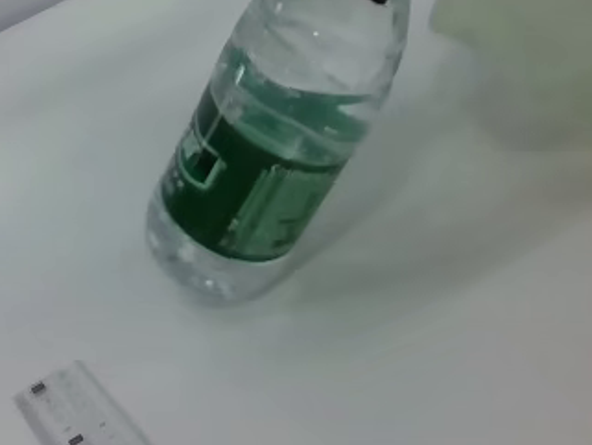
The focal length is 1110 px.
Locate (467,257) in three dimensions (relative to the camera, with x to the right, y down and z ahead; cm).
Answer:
(6.5, 1.3, 43.1)

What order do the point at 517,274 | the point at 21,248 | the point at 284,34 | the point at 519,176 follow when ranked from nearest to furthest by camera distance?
the point at 284,34 → the point at 517,274 → the point at 519,176 → the point at 21,248

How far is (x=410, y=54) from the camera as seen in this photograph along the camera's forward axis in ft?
1.928

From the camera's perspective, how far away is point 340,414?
38.4 cm

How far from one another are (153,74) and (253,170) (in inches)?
11.83

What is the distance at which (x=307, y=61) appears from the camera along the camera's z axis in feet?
1.208

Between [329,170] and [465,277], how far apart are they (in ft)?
0.226

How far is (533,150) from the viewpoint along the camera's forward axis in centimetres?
47.8

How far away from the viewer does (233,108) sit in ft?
1.260

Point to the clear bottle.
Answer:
(277, 156)

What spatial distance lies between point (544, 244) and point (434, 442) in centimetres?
10.1

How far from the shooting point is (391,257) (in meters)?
0.447

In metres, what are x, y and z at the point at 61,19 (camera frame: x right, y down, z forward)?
(-0.173, -0.150, 0.812)

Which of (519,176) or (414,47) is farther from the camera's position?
(414,47)

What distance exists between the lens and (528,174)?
0.465 meters

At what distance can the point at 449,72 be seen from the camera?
1.834ft

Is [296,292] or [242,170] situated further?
[296,292]

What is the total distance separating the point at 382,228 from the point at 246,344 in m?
0.079
